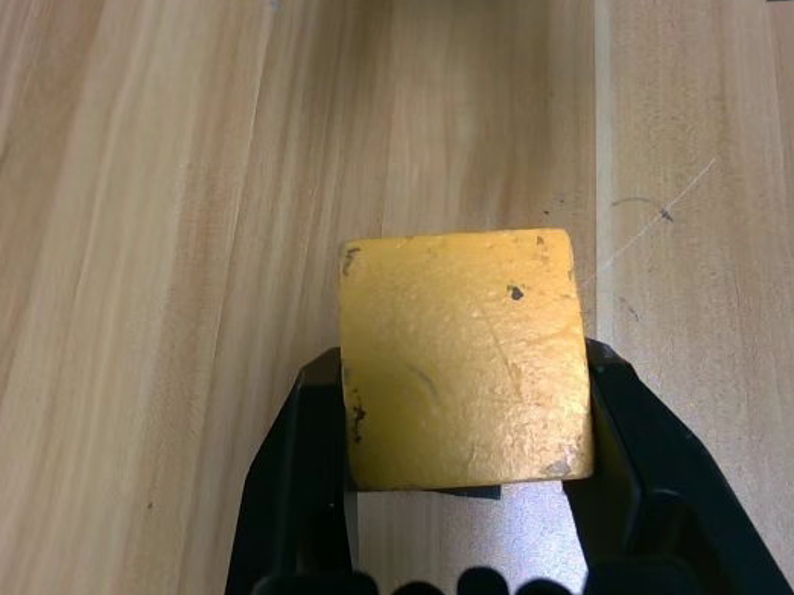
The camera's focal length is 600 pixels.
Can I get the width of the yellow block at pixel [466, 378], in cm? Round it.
The true width of the yellow block at pixel [466, 378] is 4 centimetres.
